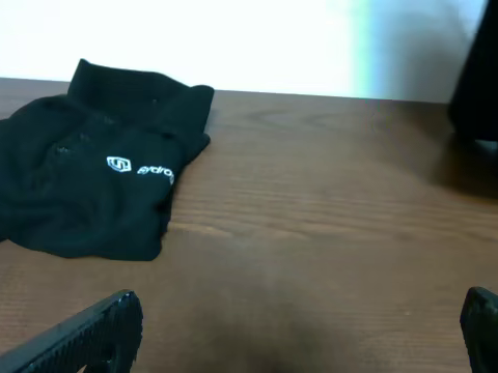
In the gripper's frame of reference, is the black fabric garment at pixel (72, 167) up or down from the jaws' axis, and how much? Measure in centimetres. 5.2 cm down.
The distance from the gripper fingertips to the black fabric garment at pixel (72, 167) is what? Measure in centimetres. 31.7 cm.
